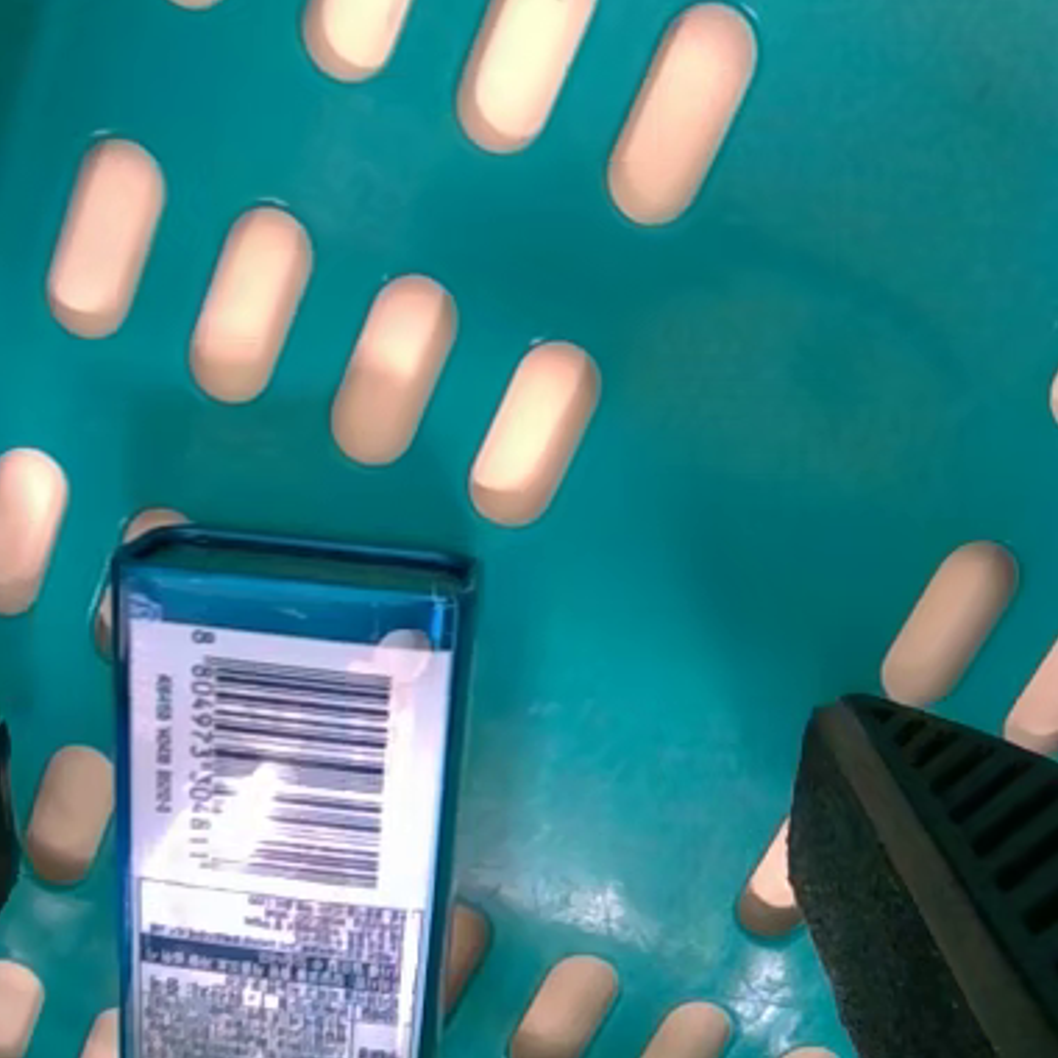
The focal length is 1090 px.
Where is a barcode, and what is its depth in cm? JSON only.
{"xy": [302, 733], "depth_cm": 11.6}
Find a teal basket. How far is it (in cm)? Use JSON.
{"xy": [828, 393], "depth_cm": 12.6}
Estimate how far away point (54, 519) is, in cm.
13.4
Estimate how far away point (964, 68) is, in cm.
11.4
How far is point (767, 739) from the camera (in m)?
0.140
